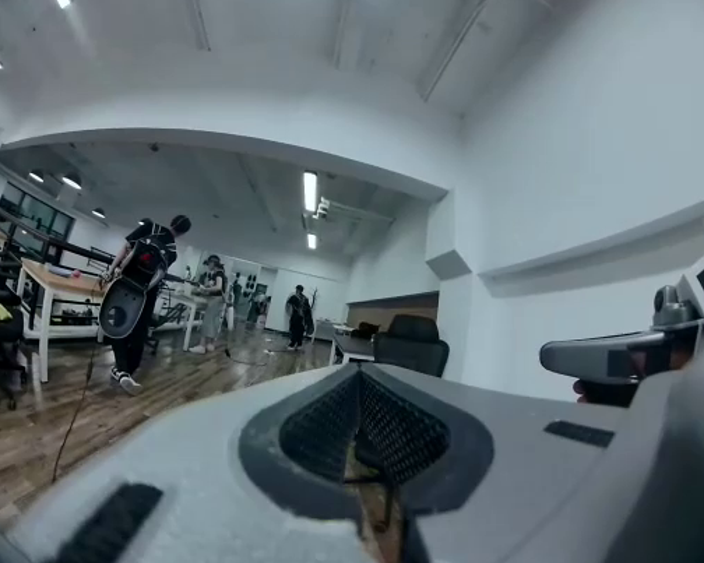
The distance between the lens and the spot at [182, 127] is 110 centimeters.
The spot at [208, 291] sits 302 centimeters from the camera.
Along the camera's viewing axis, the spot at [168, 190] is 381 centimeters out.
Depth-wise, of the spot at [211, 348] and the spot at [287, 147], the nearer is the spot at [287, 147].
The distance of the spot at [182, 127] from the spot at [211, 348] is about 300 centimeters.
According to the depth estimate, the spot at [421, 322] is 140 centimeters from the camera.
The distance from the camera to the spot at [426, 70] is 136 centimeters.
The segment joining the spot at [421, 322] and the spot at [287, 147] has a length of 155 centimeters.
